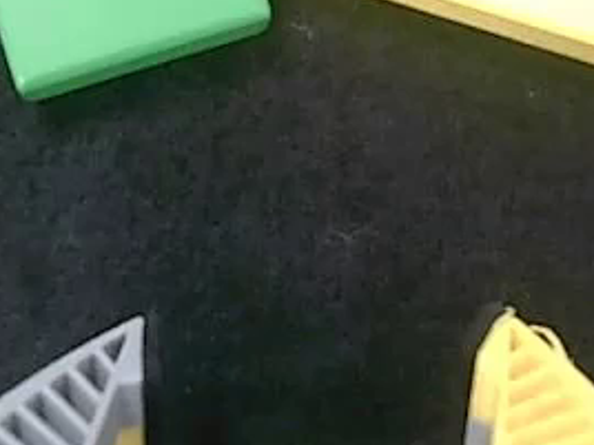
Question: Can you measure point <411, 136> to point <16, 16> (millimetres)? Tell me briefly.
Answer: The 3D distance between point <411, 136> and point <16, 16> comes to 56 millimeters.

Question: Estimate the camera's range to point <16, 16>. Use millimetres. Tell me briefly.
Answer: From the lens, point <16, 16> is about 126 millimeters away.

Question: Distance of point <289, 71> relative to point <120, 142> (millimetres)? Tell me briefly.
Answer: The estimated distance from point <289, 71> to point <120, 142> is 25 millimeters.

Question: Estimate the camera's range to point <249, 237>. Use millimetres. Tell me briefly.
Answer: Looking through the camera, point <249, 237> is about 137 millimeters away.

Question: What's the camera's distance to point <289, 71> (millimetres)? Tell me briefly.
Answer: The distance from the camera to point <289, 71> is 140 millimeters.

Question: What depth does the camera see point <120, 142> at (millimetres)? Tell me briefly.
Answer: Point <120, 142> lies at roughly 136 millimeters from the camera.

